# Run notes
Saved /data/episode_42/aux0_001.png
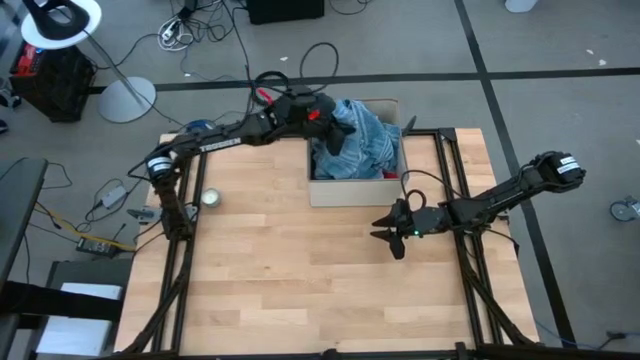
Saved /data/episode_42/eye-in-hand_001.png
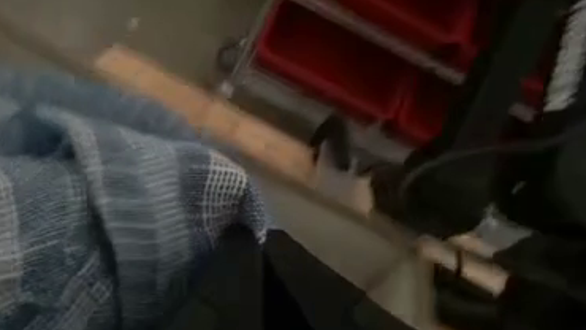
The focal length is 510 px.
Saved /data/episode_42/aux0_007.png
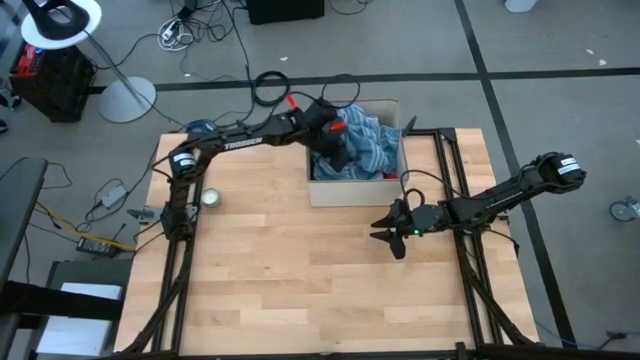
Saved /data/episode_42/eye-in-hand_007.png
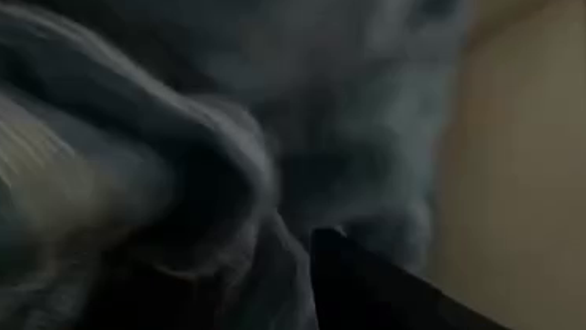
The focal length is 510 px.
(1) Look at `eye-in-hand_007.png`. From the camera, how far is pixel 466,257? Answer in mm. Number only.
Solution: 176
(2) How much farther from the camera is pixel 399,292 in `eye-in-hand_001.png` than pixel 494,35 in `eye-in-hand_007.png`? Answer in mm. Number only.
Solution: 65
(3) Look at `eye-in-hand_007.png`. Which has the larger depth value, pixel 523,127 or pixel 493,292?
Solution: pixel 523,127
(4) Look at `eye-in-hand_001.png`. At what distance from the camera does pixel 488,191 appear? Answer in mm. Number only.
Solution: 488
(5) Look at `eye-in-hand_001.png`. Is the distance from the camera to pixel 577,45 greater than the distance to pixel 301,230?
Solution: Yes.
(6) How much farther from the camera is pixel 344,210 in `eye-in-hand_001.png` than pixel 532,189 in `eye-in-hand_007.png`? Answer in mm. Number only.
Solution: 112
